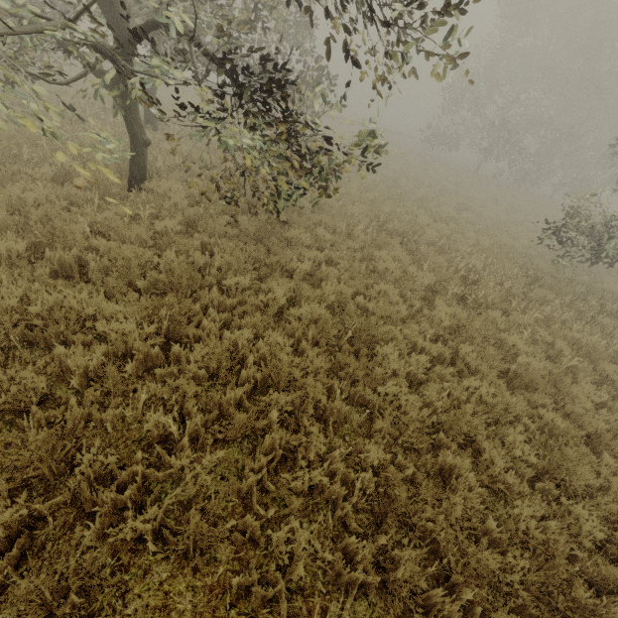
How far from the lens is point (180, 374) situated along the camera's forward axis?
4298 mm

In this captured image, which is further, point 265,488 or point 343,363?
point 343,363

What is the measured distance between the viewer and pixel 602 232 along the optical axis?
33.0 ft

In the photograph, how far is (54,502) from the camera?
2.78 meters

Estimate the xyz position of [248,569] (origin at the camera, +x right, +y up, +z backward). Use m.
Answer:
(-0.56, -2.40, -2.90)

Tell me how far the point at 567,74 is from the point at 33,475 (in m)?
34.4

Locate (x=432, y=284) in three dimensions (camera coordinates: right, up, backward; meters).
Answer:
(3.22, 0.65, -8.28)

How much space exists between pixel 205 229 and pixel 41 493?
5.54 m

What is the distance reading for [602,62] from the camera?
71.4 ft

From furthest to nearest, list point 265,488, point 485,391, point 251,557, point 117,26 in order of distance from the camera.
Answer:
point 117,26, point 485,391, point 265,488, point 251,557

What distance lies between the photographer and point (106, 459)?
121 inches

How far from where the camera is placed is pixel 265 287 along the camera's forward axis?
5.81m

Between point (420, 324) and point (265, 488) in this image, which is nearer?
point (265, 488)

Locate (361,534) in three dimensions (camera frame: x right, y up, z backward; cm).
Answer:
(57, -243, -339)

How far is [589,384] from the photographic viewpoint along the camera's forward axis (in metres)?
6.10

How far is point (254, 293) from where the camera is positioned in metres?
6.02

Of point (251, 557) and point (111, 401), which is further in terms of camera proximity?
point (111, 401)

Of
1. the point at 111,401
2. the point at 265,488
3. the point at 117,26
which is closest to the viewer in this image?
the point at 265,488

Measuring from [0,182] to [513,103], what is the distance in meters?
32.3

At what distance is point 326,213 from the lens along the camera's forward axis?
993 centimetres

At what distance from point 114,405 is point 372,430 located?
321 cm
